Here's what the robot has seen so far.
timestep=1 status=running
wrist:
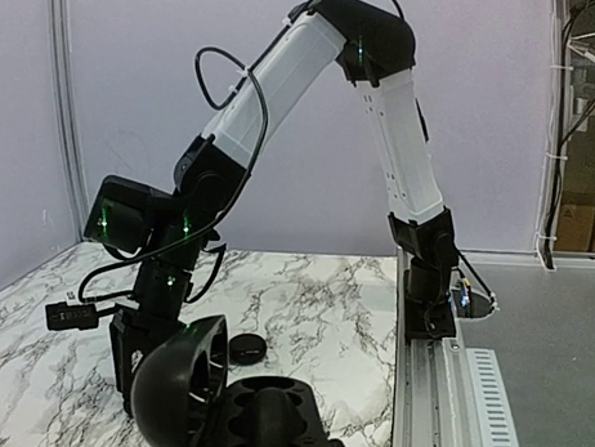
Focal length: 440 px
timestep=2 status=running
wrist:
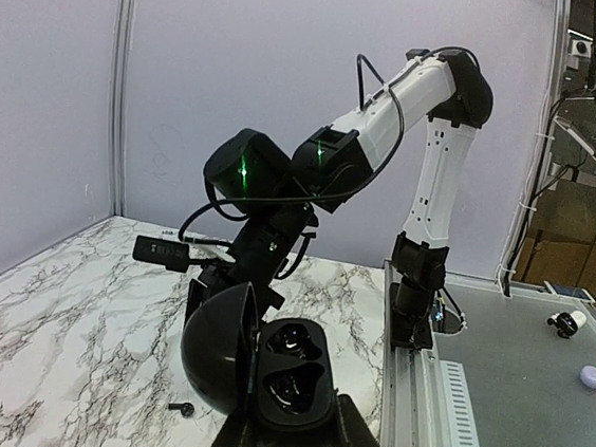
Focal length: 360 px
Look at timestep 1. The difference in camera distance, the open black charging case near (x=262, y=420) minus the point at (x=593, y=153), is -206.4 centimeters.
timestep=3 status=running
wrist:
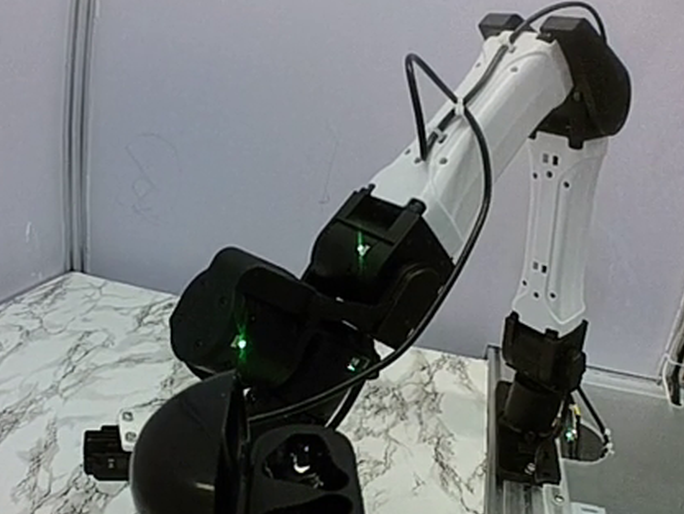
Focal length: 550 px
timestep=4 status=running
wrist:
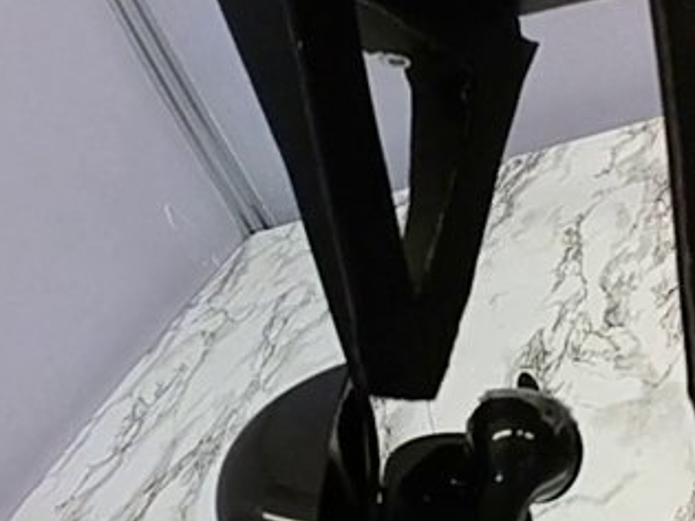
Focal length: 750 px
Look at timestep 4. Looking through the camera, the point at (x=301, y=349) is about 62.9 centimeters away.
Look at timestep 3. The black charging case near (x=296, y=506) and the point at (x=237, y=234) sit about 79.4 centimeters from each other.
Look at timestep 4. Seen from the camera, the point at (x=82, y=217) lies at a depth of 82.1 centimeters.
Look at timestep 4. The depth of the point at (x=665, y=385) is 37.0 centimeters.
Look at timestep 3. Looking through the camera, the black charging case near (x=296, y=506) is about 8.4 centimeters away.
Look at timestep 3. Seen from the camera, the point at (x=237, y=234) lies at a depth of 85.8 centimeters.
